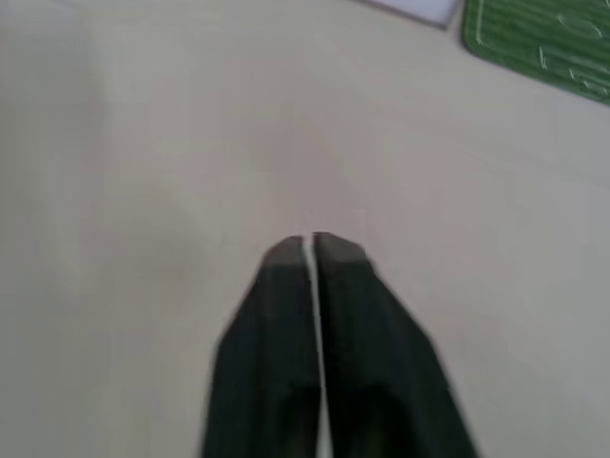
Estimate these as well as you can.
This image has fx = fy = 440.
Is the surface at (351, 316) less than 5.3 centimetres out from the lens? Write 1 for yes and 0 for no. 0
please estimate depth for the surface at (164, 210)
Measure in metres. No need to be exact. 0.16 metres.
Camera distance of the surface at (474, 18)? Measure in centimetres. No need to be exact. 34 centimetres.
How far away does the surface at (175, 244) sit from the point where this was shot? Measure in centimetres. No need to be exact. 15 centimetres.
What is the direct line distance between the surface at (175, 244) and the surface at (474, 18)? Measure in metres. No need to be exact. 0.31 metres.
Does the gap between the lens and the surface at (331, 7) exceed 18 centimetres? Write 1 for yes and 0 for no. 1
